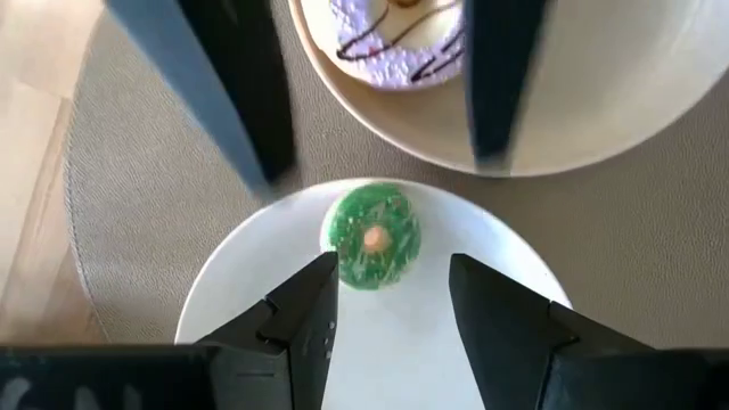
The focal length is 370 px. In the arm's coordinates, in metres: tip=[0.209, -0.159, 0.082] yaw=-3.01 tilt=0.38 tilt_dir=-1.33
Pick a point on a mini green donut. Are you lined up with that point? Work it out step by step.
Mini green donut: at (370, 229)
Going straight down, the gripper lands at: (396, 255)
Offset right in the picture ≈ -0.011 m
Offset up in the picture ≈ 0.013 m
Picture right, in the arm's axes = (cos(yaw), sin(yaw)) = (cos(-3.01), sin(-3.01)) = (-0.991, -0.131)
Picture up, in the arm's axes = (-sin(yaw), cos(yaw)) = (0.131, -0.991)
Move = offset right × picture right + offset up × picture up = -0.011 × (-0.991, -0.131) + 0.013 × (0.131, -0.991) = (0.013, -0.011) m
Target = tip + move = (0.209, -0.159) + (0.013, -0.011) = (0.222, -0.170) m
Distance to move = √(0.013² + (-0.011)²) = 0.017 m
Lined up (within 0.02 m)? 0.017 < 0.02, so yes
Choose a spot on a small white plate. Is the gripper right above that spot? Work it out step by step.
Small white plate: at (401, 369)
Going straight down, the gripper lands at: (396, 255)
Offset right in the picture ≈ 0.003 m
Offset up in the picture ≈ -0.062 m
Picture right, in the arm's axes = (cos(yaw), sin(yaw)) = (cos(-3.01), sin(-3.01)) = (-0.991, -0.131)
Picture up, in the arm's axes = (-sin(yaw), cos(yaw)) = (0.131, -0.991)
Move = offset right × picture right + offset up × picture up = 0.003 × (-0.991, -0.131) + (-0.062) × (0.131, -0.991) = (-0.011, 0.061) m
Target = tip + move = (0.209, -0.159) + (-0.011, 0.061) = (0.198, -0.098) m
Distance to move = √((-0.011)² + 0.061²) = 0.062 m
Lined up (within 0.02 m)? 0.062 ≥ 0.02, so no
